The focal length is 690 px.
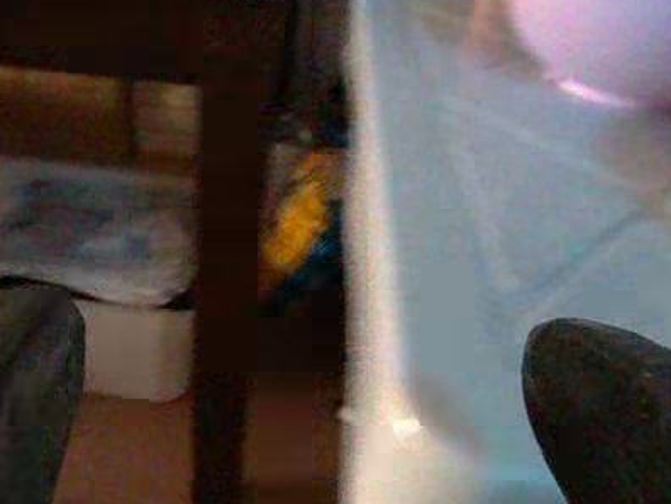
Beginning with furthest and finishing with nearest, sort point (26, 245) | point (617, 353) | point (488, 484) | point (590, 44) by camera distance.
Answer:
point (26, 245) → point (590, 44) → point (488, 484) → point (617, 353)

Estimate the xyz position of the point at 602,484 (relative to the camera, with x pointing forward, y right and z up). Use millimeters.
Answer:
(84, 32, -28)

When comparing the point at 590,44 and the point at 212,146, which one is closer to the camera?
the point at 590,44

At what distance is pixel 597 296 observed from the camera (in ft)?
0.65

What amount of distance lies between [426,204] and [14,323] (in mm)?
168

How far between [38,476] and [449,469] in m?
0.09

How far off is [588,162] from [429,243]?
98 mm

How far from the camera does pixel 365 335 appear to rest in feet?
0.61

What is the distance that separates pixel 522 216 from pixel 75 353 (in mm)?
171

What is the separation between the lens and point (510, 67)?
369mm

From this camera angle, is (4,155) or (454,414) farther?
(4,155)

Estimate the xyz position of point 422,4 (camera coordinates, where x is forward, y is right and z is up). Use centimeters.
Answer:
(46.7, 5.6, 16.2)

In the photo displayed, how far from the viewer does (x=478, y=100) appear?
32.0cm

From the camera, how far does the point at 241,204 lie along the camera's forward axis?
60.8 centimetres

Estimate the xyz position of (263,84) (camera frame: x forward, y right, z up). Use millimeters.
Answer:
(545, -57, 131)

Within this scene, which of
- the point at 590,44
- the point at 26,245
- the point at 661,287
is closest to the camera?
the point at 661,287

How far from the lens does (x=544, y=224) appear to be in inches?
8.99

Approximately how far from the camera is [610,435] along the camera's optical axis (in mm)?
83

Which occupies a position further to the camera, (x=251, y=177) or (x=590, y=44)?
(x=251, y=177)

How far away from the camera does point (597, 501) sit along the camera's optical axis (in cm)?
8.5

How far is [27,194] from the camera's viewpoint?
3.316 feet

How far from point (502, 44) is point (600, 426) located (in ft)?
1.15

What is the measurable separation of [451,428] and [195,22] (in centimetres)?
45.2
